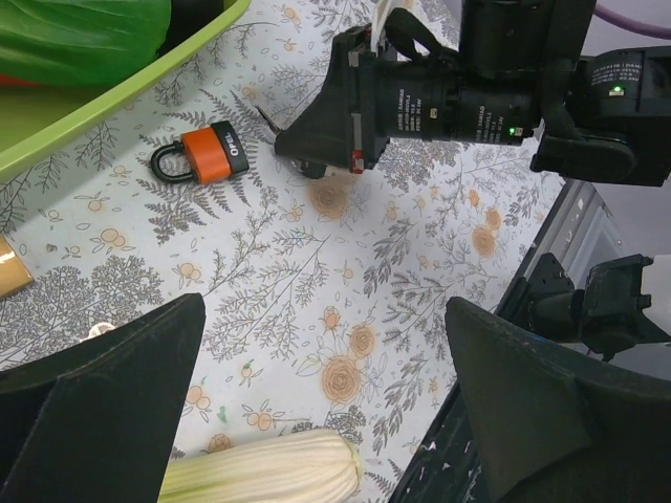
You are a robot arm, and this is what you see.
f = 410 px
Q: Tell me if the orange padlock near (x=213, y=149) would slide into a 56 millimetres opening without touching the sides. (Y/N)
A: Y
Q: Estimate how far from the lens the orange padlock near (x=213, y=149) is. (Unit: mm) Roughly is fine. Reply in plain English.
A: The orange padlock near (x=213, y=149) lies at roughly 328 millimetres from the camera.
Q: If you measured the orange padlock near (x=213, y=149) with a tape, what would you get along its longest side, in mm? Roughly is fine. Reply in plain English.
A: At full length, the orange padlock near (x=213, y=149) measures close to 72 millimetres.
